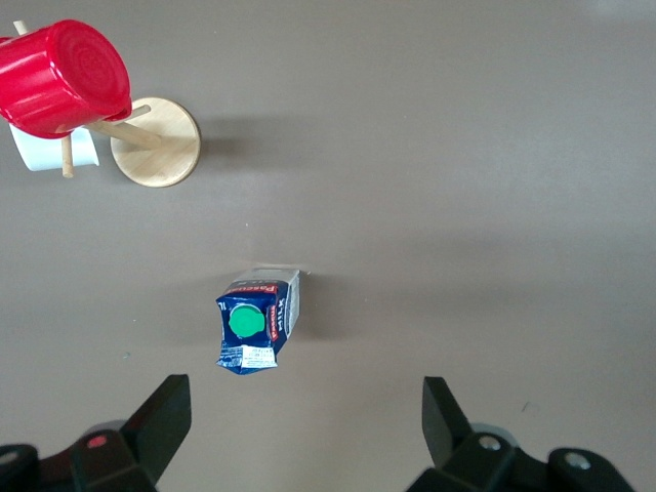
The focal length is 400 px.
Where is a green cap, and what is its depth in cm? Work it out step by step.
Pixel: (247, 322)
Edge pixels: (230, 327), (261, 313)
Apparent span = sqrt((261 - 230)**2 + (327 - 313)**2) = 34 px
Physical span ~ 3.5 cm
Depth = focal length * physical span / apparent span = 400 * 3.5 / 34 = 41.2 cm
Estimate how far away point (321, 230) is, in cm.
58.4
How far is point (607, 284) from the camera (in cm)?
59.4
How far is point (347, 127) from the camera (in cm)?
56.8
